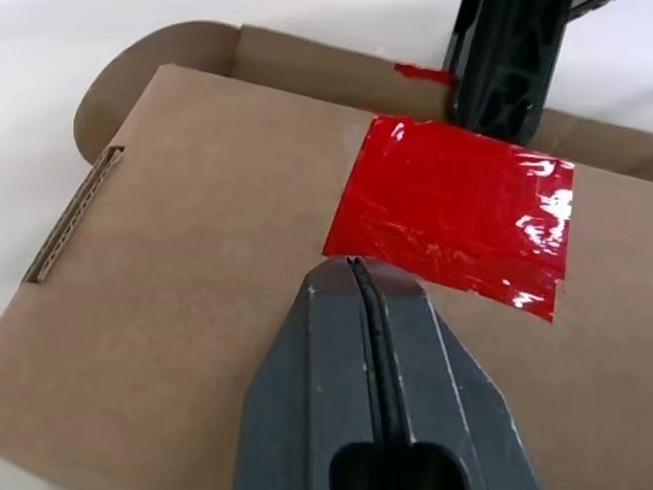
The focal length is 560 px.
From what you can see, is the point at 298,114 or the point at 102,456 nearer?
the point at 102,456

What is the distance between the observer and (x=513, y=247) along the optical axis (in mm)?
113

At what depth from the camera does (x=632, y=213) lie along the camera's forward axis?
0.120 metres

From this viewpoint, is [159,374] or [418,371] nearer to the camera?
[418,371]

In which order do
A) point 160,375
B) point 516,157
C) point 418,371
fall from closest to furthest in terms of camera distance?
point 418,371, point 160,375, point 516,157

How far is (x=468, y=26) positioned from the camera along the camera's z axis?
0.171 m

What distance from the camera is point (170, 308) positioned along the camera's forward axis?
0.102 metres

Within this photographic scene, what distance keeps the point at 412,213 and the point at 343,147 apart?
0.075ft

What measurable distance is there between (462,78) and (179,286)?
96 mm

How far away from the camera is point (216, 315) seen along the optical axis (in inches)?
3.97

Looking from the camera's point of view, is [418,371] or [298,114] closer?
[418,371]

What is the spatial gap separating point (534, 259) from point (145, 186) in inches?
3.20

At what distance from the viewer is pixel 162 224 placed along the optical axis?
0.367 ft

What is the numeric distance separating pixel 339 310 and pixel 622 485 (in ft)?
0.191

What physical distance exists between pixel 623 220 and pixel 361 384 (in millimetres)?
84

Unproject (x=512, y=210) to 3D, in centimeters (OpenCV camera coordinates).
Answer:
(3.9, -0.7, 11.9)

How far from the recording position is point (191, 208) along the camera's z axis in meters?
0.114

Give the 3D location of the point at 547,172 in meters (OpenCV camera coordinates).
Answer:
(0.050, -0.017, 0.127)

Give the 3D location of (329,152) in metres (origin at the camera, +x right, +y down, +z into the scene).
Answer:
(0.001, -0.021, 0.126)

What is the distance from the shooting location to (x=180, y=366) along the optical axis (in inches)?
3.75

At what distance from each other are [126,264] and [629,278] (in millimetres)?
98

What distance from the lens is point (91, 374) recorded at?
94mm

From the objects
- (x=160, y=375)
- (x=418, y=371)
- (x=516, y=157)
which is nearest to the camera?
(x=418, y=371)
